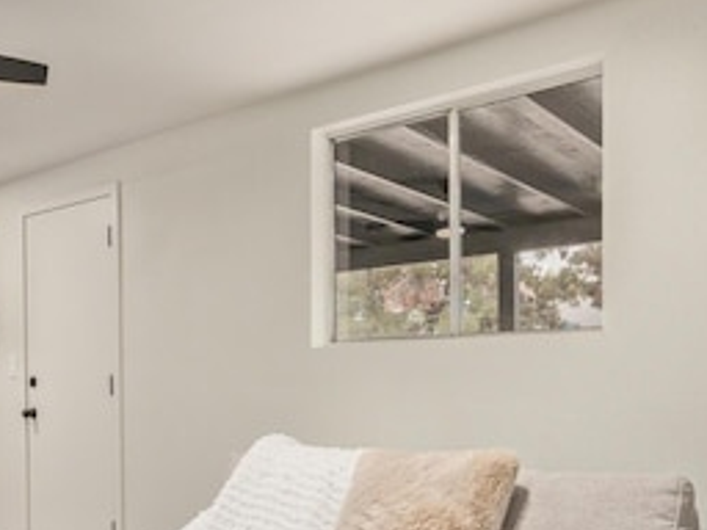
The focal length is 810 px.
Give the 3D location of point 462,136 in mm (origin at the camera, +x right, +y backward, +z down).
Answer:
(386, -3096, -449)

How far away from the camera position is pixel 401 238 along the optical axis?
127 inches

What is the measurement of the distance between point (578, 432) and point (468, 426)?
39 cm

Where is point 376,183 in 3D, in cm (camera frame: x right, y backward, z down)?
(8, -334, -31)

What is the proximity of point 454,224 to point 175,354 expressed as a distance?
146 centimetres

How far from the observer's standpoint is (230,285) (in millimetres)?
3518

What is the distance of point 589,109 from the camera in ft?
9.26

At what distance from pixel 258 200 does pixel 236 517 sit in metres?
1.42

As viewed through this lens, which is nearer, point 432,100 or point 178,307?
point 432,100

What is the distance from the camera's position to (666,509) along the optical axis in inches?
80.0

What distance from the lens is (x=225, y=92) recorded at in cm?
344

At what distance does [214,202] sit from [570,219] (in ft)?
5.19

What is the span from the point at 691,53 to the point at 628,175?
0.37 metres

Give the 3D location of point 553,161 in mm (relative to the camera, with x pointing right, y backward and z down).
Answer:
(674, -2918, -335)

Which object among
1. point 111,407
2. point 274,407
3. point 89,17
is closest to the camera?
point 89,17

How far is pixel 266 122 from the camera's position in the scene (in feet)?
11.5

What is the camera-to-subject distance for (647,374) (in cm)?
248

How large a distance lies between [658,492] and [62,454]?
3177mm

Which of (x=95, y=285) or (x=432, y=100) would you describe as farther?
(x=95, y=285)

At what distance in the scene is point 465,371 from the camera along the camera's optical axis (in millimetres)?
2833

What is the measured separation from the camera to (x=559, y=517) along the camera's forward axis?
214 cm

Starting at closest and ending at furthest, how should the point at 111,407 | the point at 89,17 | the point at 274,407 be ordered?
the point at 89,17
the point at 274,407
the point at 111,407

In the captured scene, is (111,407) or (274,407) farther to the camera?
(111,407)
